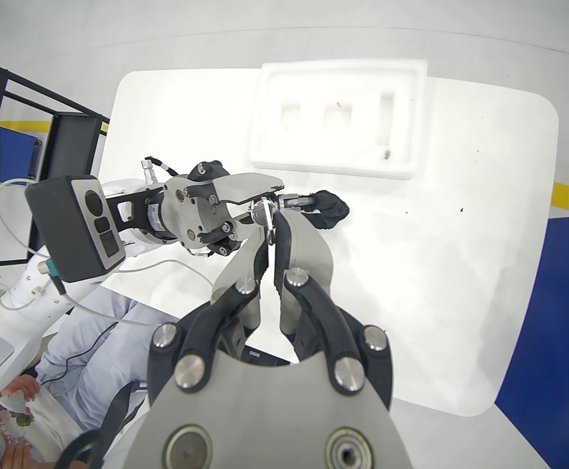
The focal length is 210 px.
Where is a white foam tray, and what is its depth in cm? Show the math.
Position in the image: (352, 117)
Edges: (255, 108), (421, 120)
Size in pixels = √((421 - 255)² + (120 - 108)²) = 166 px
Physical size ≈ 30.6 cm
Depth = focal length × physical size / size in pixels = 210 × 30.6 / 166 = 38.7 cm
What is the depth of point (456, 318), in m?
0.357
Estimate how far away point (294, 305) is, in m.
0.087
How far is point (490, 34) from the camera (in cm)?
82.3
